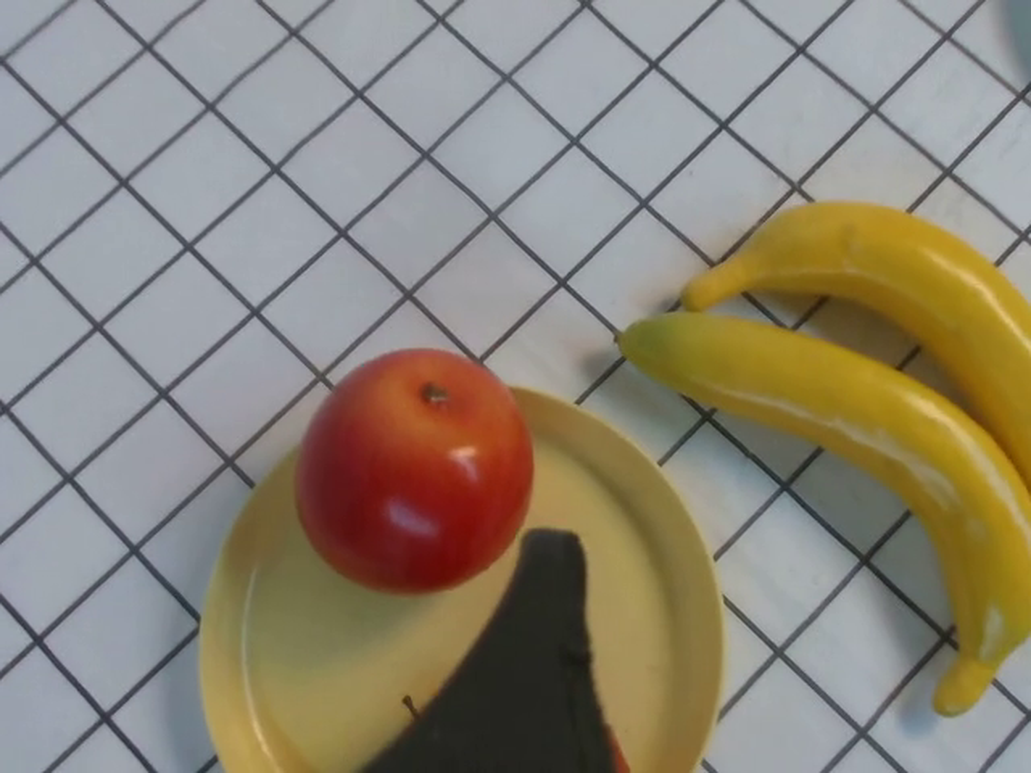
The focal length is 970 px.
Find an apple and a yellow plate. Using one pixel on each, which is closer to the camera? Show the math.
Apple: at (416, 451), depth ~ 29.1 cm
Yellow plate: at (313, 659), depth ~ 35.7 cm
Comparison: 29.1 < 35.7
Closer: apple
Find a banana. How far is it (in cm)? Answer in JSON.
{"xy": [785, 379], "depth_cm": 33.9}
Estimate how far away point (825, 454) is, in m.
0.369
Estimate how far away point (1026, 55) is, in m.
0.393
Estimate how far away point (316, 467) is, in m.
0.300
